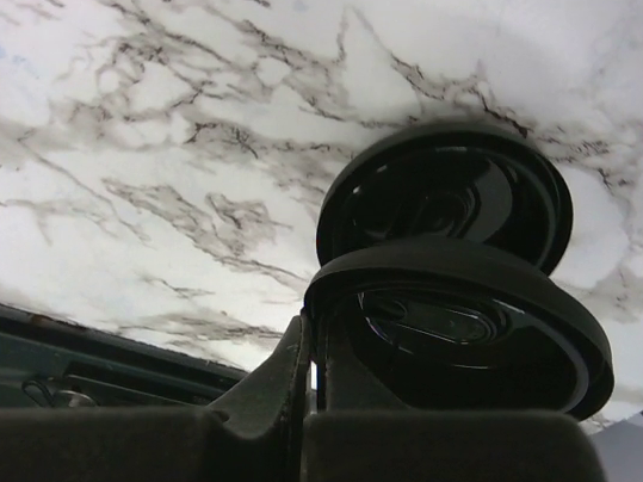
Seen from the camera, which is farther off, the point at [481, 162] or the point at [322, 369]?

the point at [481, 162]

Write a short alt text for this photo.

A gripper holds a glossy black lid-like object above a similar one on a marbled surface.

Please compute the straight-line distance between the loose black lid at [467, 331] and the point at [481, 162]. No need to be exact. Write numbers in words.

six centimetres

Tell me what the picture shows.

Seen from a gripper's camera, two round black lid-like pieces are on or above a white surface with brownish-grey marble veining, one of them at the gripper's fingers, with a dark green object at the lower left.

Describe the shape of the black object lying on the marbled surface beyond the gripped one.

It is round and shallow, with a raised rim around its edge.

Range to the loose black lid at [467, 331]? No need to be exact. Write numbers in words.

sixteen centimetres

